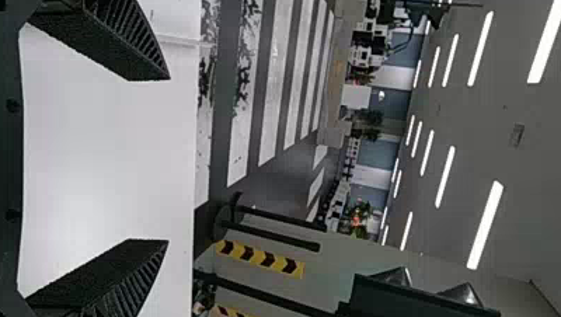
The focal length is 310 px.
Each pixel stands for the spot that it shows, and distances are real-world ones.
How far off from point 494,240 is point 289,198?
9.441 feet

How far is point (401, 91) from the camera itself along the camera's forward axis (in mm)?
12289

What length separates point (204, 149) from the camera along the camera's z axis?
2.167 m

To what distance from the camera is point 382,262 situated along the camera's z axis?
8.828 ft

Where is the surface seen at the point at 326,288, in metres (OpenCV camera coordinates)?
(0.361, 1.032, 2.408)

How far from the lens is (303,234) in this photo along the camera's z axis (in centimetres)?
313.0

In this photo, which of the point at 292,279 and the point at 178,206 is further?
the point at 292,279

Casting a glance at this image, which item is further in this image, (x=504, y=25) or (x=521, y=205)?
(x=504, y=25)

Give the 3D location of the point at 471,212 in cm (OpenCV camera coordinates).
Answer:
(269.8, 76.3, 427.9)

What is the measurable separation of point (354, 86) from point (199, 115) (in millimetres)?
7061

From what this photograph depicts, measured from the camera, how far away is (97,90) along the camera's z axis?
39.9 centimetres

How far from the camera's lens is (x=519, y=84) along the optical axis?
3.656 m

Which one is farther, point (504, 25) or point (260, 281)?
point (504, 25)

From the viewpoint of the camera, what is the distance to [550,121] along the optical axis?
113.40 inches

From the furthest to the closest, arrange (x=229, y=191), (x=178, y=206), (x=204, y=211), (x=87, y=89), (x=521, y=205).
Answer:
(x=521, y=205) > (x=229, y=191) > (x=204, y=211) > (x=178, y=206) > (x=87, y=89)

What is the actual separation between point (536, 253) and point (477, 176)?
1.877 m

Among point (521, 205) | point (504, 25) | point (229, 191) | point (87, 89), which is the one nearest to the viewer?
point (87, 89)

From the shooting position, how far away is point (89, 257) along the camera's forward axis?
0.436 meters

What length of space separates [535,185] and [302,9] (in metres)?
3.137

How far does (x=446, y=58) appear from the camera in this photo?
8021 millimetres

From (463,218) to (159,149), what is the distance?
5070 mm

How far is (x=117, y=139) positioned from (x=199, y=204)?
74.17 inches

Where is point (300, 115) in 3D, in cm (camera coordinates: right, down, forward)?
(31.6, -67.2, 478.9)
